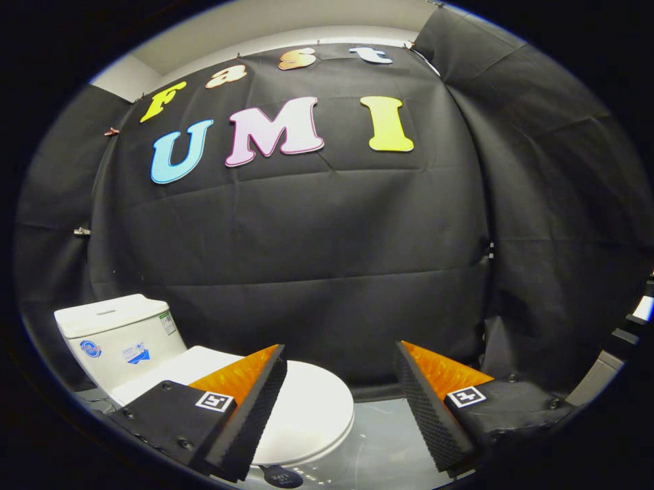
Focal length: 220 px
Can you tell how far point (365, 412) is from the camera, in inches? 22.2 in
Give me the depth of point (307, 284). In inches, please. 27.0 in
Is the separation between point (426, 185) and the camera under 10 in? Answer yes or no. no
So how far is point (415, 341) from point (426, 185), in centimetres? 61.8 cm
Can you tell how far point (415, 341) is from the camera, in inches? 26.1 in
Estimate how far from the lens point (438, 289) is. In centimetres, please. 66.2 cm
